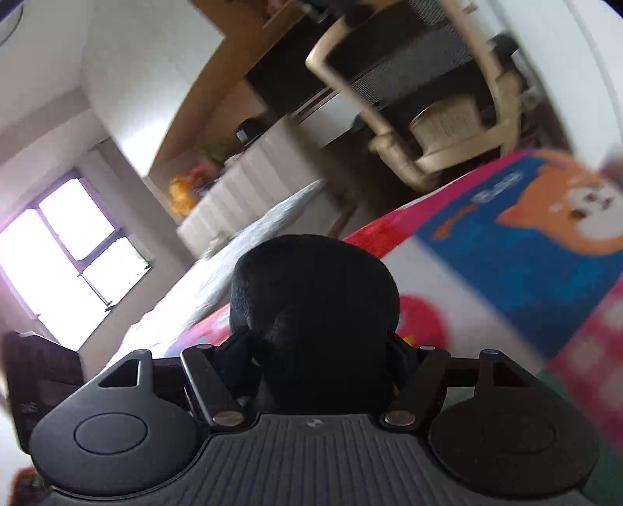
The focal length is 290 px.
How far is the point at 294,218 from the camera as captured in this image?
1.057 meters

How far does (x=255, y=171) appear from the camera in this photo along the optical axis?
1.382 m

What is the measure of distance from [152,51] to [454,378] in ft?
6.438

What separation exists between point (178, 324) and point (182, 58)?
4.465ft

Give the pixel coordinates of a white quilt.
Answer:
(224, 264)

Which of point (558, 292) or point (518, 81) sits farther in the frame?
point (518, 81)

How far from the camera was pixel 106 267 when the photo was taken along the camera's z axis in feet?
7.479

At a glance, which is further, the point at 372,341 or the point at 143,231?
the point at 143,231

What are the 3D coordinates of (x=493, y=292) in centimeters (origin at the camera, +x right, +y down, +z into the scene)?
(12.0, 1.8, 16.9)

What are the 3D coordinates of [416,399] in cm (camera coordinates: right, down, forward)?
(2.5, 3.3, 6.4)

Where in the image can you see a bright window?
[70, 253]

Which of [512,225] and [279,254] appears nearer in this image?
[279,254]

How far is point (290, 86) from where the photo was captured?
4.541 ft

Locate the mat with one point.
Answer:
(526,241)

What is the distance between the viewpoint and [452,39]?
505 millimetres

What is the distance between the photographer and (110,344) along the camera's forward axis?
2.137 meters

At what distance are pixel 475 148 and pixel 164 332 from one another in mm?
1092

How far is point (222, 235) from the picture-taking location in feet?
5.396

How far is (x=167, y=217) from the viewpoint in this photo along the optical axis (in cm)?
269.7

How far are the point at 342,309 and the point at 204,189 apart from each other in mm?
2014
